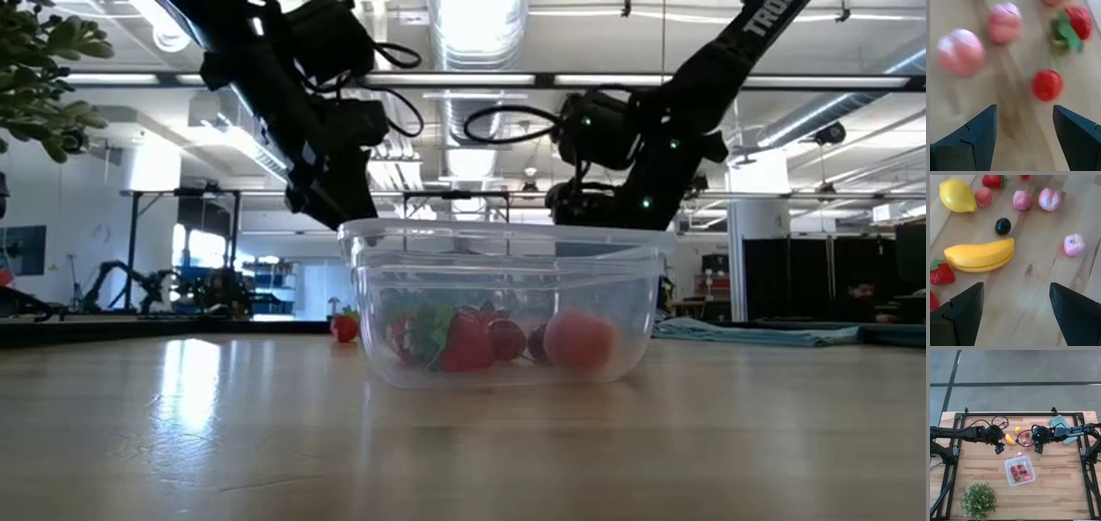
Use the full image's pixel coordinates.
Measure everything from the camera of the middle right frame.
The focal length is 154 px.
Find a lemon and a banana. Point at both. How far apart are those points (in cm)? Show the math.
Lemon: at (958, 196), depth ≈ 20.8 cm
Banana: at (979, 254), depth ≈ 19.1 cm
Offset across the image ≈ 8.6 cm
Depth offset = 20.8 - 19.1 = 1.7 cm
Distance = √(offset across the image² + depth offset²) = √(8.6² + 1.7²) = 8.8 cm
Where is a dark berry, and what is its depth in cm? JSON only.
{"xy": [1002, 225], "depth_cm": 21.6}
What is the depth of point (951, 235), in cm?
22.8
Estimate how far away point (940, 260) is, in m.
0.19
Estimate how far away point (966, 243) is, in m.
0.23
